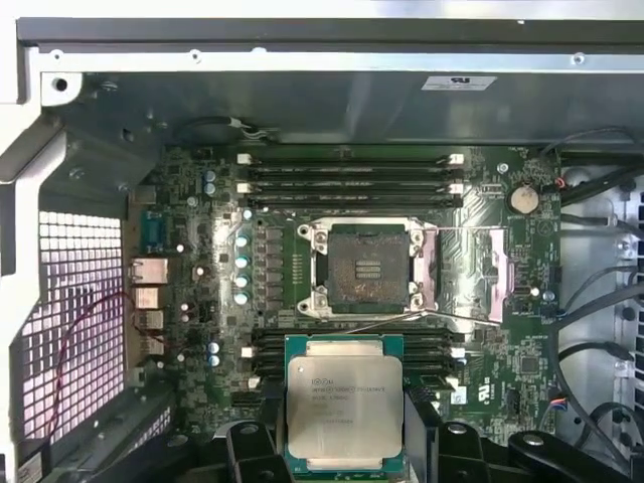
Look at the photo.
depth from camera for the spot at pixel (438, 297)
29.6 centimetres
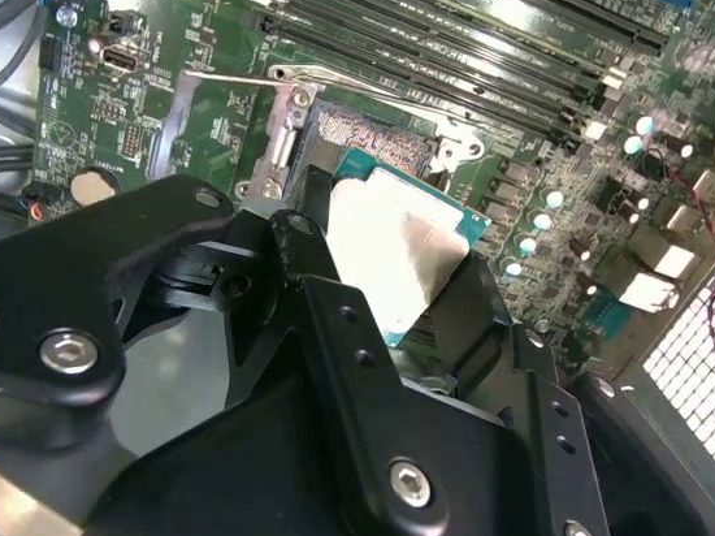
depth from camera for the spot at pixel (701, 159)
24.0 centimetres
